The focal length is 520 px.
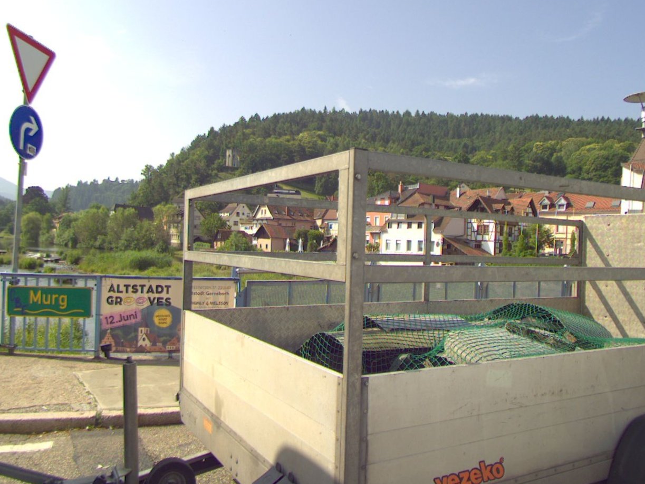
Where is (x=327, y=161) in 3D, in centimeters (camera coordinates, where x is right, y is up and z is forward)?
(1, 27, 182)

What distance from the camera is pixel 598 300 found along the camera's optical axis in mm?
5360

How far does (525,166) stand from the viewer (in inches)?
88.4

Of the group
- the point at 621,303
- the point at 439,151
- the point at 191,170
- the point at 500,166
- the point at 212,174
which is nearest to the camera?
the point at 439,151

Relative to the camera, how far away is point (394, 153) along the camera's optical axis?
1894 millimetres

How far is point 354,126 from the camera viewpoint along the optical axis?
5.87ft

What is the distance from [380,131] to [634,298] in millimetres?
4400

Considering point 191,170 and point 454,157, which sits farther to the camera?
point 191,170

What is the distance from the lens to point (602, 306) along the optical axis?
5.31 m

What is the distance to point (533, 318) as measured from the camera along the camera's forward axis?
13.1 ft

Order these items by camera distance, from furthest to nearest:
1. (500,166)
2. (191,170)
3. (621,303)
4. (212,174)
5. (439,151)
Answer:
(621,303), (191,170), (212,174), (500,166), (439,151)

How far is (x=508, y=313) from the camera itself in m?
3.64

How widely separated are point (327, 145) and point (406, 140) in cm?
35

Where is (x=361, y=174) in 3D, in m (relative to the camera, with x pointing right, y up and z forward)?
(0.12, 0.21, 1.72)

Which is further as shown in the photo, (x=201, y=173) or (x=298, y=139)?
(x=201, y=173)

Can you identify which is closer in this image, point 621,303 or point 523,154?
point 523,154

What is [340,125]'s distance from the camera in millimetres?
1770

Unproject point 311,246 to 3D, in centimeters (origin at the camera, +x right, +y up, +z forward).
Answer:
(-4, -1, 178)

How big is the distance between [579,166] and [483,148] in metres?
0.63

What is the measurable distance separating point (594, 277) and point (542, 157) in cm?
365

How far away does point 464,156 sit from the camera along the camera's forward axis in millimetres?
2042

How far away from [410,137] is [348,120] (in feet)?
1.17

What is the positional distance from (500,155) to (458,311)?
1896 millimetres
